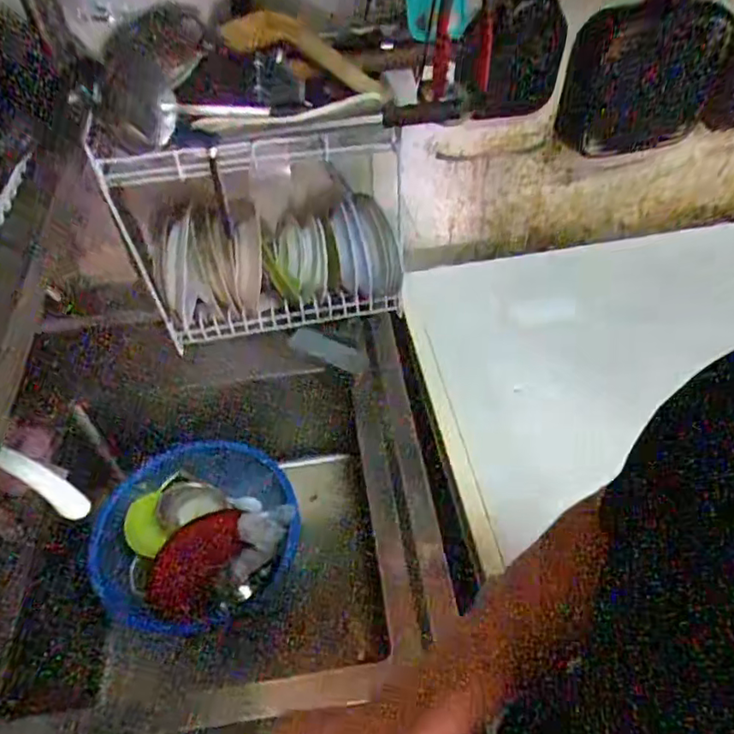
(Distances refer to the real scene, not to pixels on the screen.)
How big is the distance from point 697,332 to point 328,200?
3.235 feet

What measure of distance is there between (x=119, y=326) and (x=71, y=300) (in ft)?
0.310

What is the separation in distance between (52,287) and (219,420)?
41.1cm

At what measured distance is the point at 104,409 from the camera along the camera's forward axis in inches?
44.89

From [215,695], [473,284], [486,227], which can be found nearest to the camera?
[215,695]

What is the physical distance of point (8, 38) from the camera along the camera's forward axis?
2.240 ft

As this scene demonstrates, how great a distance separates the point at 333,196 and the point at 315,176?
0.316 ft

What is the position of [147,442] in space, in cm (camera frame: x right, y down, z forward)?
(-44.8, 15.4, 118.6)

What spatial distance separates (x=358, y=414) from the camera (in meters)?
1.218

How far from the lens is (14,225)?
891 millimetres

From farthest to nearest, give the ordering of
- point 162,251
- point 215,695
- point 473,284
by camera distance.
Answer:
point 473,284
point 162,251
point 215,695

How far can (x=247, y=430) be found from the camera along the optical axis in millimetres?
1246

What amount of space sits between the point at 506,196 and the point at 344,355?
20.82 inches

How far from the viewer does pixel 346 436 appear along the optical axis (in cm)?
129.3

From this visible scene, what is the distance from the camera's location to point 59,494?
0.640 metres

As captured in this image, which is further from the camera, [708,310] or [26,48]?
[708,310]

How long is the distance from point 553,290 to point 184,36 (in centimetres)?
88.0

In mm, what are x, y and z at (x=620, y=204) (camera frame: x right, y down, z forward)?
(548, -350, 1257)

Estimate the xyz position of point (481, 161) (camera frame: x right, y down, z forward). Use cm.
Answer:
(24.0, -43.3, 122.2)

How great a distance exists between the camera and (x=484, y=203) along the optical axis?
132.1 centimetres

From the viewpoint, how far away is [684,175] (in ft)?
3.945

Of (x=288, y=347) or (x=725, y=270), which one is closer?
(x=288, y=347)

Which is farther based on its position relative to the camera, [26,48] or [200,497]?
[200,497]
